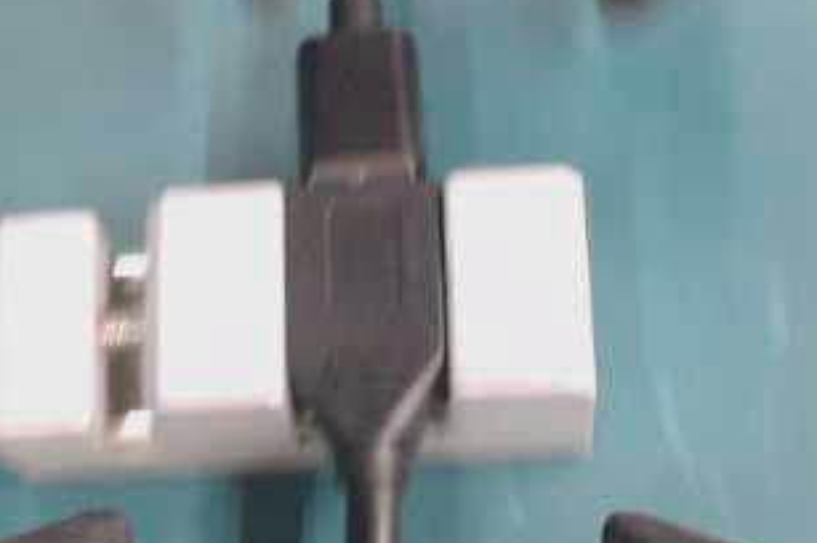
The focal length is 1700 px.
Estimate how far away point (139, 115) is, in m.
0.209
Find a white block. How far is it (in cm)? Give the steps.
Pixel: (517, 264)
Edges: (512, 169), (512, 456)
Span in the image = 456 − 169 = 287 px
True span ≈ 2.9 cm
Depth = focal length × true span ÷ span in the image = 1700 × 2.9 ÷ 287 = 17.2 cm
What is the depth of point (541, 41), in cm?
20.6
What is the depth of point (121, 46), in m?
0.212
